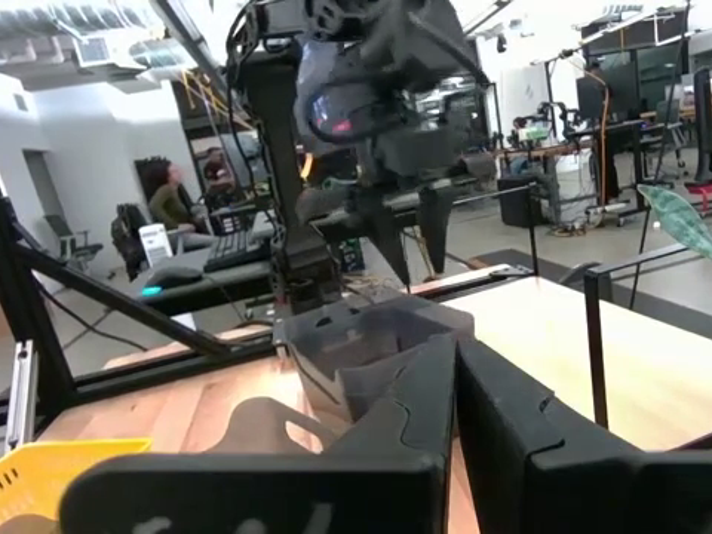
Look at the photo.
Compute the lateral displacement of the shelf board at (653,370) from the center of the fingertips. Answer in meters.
Right by 0.201 meters.
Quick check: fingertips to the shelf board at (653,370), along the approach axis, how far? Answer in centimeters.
27.0 centimeters.
